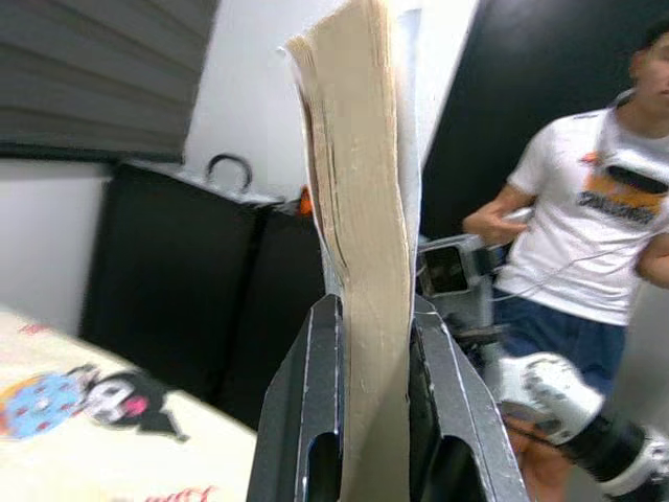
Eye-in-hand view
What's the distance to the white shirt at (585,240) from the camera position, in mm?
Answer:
about 1073 mm
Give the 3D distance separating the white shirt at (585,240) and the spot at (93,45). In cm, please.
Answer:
about 128.8 cm
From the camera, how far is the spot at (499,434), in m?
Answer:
about 0.065 m
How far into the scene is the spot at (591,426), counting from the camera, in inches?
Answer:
about 15.2 in
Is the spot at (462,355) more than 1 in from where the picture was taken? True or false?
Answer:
true
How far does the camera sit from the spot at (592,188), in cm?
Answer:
about 104.5 cm
